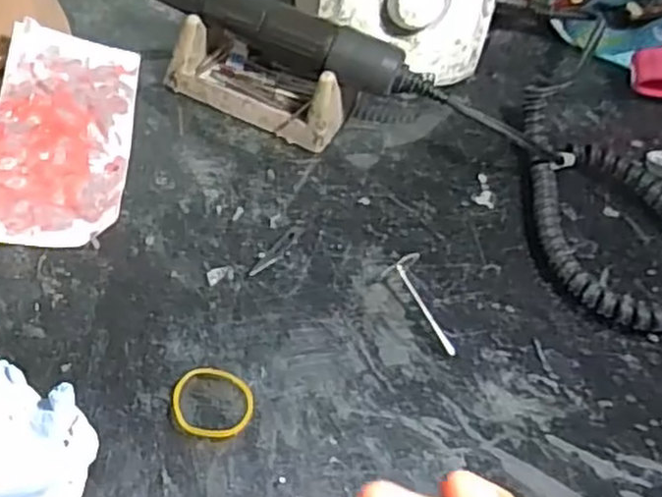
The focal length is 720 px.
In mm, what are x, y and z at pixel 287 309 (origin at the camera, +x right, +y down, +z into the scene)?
(-22, 28, 335)

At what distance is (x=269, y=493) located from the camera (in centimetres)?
28.2

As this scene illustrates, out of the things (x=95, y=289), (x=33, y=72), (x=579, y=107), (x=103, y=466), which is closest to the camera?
(x=103, y=466)

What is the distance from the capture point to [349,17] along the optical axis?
1.356ft

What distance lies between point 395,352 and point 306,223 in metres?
0.08

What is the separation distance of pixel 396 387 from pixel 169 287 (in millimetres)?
109

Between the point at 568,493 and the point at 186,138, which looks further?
the point at 186,138

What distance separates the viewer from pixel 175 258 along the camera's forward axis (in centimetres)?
33.6

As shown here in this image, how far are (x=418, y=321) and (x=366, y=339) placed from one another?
0.03 m

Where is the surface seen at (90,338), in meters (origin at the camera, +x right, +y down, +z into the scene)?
(-0.104, 0.039, 0.299)

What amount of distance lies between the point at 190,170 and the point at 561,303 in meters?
0.19

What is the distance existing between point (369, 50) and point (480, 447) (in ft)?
0.64

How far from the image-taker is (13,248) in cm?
31.3

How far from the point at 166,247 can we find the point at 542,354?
178mm

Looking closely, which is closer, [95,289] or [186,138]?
[95,289]

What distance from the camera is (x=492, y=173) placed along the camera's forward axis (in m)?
0.42

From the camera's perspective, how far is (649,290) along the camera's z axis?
15.55 inches

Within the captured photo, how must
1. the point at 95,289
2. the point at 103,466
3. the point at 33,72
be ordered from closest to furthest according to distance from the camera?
the point at 103,466, the point at 95,289, the point at 33,72

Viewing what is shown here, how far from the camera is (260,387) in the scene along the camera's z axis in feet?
1.01

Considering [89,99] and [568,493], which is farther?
[89,99]

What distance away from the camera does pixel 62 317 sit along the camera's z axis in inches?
11.82

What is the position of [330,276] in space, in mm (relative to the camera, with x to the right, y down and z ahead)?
(-3, 13, 353)

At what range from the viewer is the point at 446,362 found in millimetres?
339
